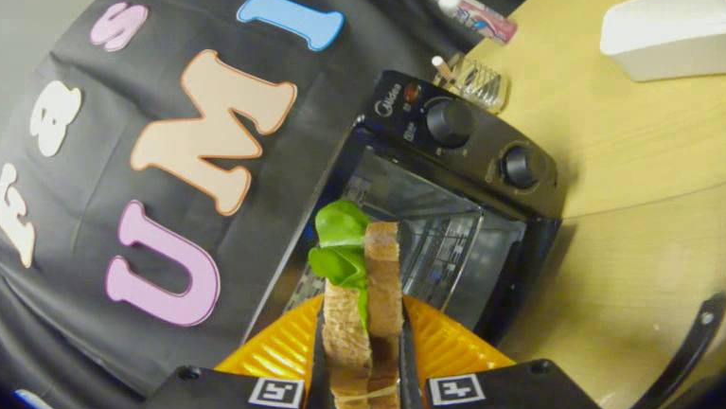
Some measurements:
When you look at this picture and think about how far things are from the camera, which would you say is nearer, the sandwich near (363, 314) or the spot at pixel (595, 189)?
The sandwich near (363, 314).

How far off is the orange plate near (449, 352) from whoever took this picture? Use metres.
0.090 m.

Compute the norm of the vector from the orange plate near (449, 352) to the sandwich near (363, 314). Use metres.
0.035 m.

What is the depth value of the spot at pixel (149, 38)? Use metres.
0.604 m.

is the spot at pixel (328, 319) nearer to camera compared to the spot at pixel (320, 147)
Yes.

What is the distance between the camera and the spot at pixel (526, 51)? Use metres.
0.398 m.

